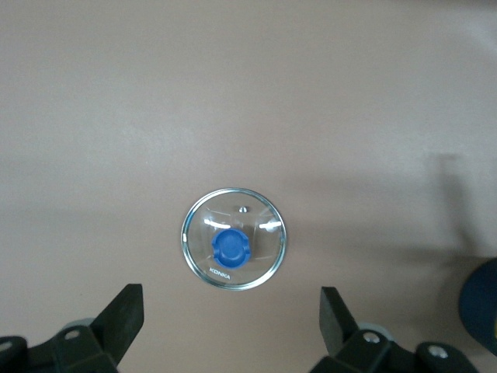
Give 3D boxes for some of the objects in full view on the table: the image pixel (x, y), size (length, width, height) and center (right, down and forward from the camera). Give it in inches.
1. glass pot lid: [232, 238]; [6.6, 6.6, 2.1]; [-1.0, 3.6, 18.7] in

